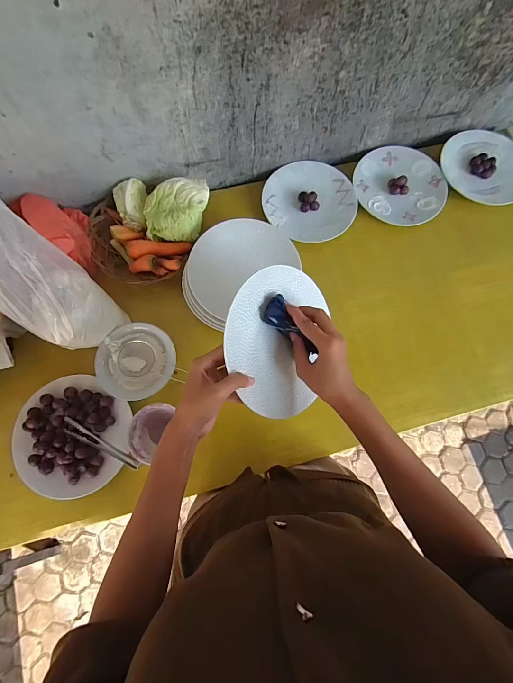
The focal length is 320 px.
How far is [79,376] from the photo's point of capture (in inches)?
22.76

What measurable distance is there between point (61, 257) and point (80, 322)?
4.14 inches

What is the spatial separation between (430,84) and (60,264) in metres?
0.76

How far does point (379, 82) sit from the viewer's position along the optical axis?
1.921 ft

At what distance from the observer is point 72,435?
54.5 centimetres

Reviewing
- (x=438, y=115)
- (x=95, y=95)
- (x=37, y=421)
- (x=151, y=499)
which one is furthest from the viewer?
(x=438, y=115)

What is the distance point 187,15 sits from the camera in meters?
0.41

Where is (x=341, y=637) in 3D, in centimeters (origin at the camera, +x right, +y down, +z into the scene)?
(5.0, 17.4, 18.6)

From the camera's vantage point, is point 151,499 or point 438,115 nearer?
point 151,499

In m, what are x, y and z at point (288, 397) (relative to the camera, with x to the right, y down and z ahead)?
(0.046, 0.080, 0.452)

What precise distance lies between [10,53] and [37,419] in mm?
524

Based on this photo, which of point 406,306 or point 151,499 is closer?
point 151,499

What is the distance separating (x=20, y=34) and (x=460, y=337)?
0.82 meters

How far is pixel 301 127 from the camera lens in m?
0.64

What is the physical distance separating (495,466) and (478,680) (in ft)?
5.09

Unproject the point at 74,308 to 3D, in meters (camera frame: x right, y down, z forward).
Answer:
(-0.293, -0.053, 0.512)

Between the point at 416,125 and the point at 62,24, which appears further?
the point at 416,125

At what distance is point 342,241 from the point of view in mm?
697

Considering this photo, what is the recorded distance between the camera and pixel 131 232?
2.081ft

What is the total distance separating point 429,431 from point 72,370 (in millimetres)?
1387

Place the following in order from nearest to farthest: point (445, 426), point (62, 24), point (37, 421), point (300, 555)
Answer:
point (300, 555)
point (62, 24)
point (37, 421)
point (445, 426)

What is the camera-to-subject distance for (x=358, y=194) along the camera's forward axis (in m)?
0.70

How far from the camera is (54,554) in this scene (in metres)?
1.20
